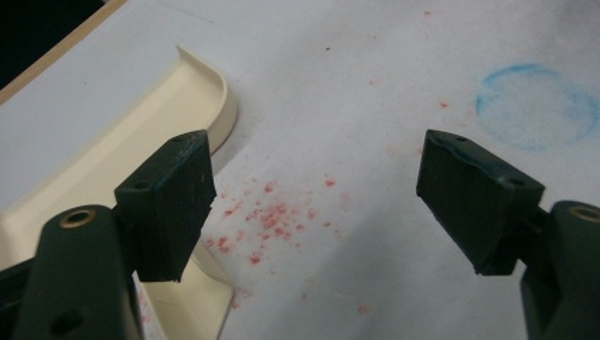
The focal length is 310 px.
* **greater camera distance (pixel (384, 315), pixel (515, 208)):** pixel (384, 315)
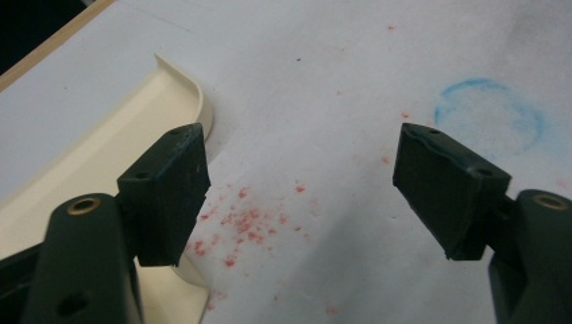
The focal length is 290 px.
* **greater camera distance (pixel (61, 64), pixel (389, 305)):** pixel (61, 64)
